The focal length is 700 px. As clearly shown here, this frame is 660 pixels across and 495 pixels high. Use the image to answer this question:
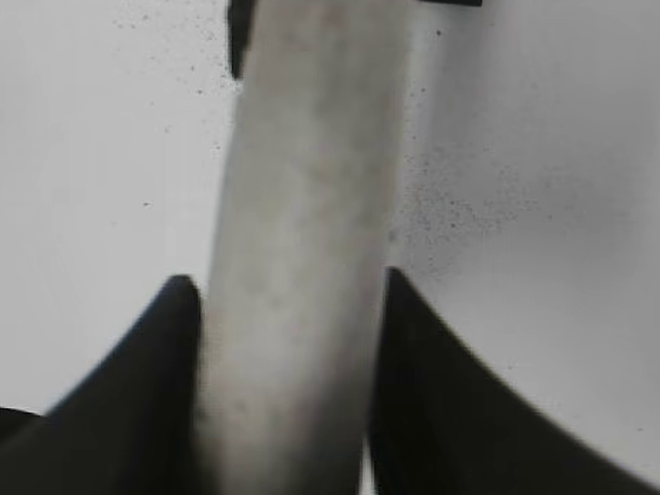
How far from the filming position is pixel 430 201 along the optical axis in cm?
21.5

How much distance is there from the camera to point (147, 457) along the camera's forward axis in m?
0.077

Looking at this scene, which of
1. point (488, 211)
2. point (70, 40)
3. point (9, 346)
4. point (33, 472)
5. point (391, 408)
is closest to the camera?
point (33, 472)

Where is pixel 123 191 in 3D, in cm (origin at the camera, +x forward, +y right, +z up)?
(21.7, -6.5, 1.8)

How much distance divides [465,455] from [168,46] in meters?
0.158

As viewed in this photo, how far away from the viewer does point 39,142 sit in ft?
0.688

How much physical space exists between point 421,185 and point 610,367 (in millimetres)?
90

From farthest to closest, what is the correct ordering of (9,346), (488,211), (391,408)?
(9,346) → (488,211) → (391,408)

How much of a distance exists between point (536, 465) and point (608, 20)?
0.155 m

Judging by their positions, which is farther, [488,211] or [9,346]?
[9,346]

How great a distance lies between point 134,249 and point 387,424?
0.144 meters

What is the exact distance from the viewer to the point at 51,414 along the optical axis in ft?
0.259

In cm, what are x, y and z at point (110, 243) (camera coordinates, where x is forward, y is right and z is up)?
(22.5, -7.2, 0.1)

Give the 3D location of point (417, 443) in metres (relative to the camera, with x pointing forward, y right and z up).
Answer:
(0.085, 0.010, -0.023)

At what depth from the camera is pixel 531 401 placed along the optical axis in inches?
9.77

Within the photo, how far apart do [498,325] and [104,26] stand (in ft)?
0.505

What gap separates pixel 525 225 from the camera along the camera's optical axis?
218 millimetres

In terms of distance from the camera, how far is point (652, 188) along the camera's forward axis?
0.211 meters

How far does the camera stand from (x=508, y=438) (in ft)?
0.246

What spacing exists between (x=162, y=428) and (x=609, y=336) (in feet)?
0.611

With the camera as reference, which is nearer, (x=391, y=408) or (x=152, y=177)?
(x=391, y=408)

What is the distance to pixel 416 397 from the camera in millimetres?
85

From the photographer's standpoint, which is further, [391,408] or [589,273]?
[589,273]
